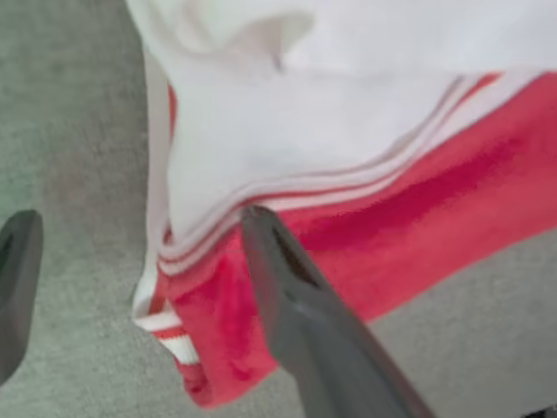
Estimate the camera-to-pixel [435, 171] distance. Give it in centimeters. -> ~13.5 centimetres
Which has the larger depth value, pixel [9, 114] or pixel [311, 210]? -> pixel [311, 210]
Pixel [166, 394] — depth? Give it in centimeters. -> ~15.7 centimetres
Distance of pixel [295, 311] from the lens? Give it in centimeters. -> ~8.3 centimetres
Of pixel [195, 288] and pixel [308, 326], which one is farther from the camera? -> pixel [195, 288]
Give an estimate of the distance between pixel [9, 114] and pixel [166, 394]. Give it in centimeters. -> ~9.8 centimetres
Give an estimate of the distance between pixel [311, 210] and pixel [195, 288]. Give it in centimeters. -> ~3.4 centimetres
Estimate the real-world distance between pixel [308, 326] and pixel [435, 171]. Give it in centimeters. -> ~6.9 centimetres
